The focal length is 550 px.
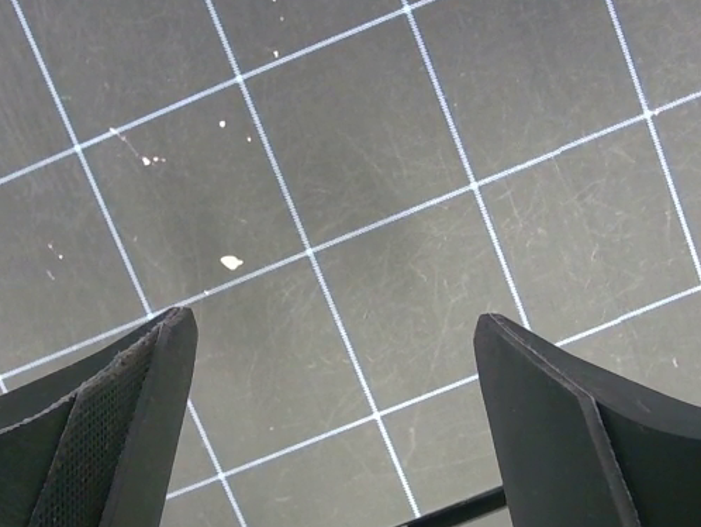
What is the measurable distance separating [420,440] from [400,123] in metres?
0.192

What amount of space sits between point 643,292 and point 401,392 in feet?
0.517

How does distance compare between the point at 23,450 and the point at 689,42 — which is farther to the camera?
the point at 689,42

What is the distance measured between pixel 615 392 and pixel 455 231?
0.800 ft

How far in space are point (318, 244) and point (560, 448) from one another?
24.5cm

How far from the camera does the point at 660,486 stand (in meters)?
0.065

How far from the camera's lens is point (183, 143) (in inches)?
12.69

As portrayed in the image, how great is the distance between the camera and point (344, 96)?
0.320m

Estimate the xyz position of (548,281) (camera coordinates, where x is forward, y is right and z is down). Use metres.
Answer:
(0.331, 0.118, 0.010)

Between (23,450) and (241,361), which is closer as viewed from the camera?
(23,450)

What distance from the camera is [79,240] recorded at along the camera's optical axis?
1.078ft

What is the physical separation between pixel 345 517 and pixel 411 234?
0.182m

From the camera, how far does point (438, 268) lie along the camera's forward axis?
33.0 centimetres

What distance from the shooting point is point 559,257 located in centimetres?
32.9

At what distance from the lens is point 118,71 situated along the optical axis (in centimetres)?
31.8

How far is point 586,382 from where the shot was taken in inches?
3.64

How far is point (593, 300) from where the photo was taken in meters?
0.332

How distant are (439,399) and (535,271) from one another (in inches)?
3.81

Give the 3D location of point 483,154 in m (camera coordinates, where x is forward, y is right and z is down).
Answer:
(0.323, 0.078, -0.064)

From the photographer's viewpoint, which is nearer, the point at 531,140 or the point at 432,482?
the point at 531,140

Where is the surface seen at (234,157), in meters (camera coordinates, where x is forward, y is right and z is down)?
(0.323, -0.068, -0.062)
